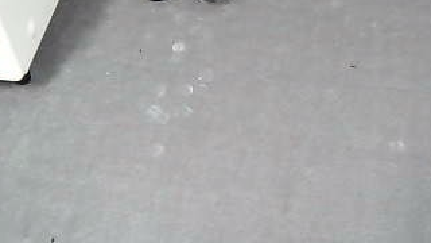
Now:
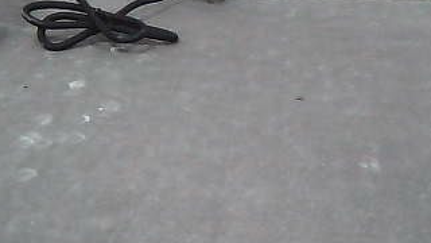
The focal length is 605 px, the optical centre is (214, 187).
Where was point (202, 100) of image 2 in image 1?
[276, 67]
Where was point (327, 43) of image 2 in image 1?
out of view
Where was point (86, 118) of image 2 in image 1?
[190, 88]
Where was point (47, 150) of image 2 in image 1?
[167, 125]
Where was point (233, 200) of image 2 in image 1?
[298, 177]
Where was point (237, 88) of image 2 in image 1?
[304, 52]
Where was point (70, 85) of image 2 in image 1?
[174, 48]
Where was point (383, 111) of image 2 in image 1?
[416, 82]
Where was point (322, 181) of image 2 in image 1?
[361, 160]
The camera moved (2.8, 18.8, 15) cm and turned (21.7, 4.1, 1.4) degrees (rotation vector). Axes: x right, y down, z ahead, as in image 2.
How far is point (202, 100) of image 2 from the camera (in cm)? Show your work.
Same point in image 1: (276, 67)
Lens distortion: small
With the camera's turn undone = (276, 67) rotated by (-21.7, -4.1, -1.4) degrees = (232, 298)
Disparity in y = 298 - 100 = 198 px
Pixels from centre = 298 - 187 = 111 px
Depth = (focal length · move down - pixels from centre · move ahead) / disparity = (605 · 18.8 - 111 · 15) / 198 = (11374 - 1665) / 198 = 9709 / 198 = 49.0 cm
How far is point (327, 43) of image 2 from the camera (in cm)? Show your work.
Same point in image 1: out of view, so can't triangulate
Estimated depth ≈ 59.8 cm
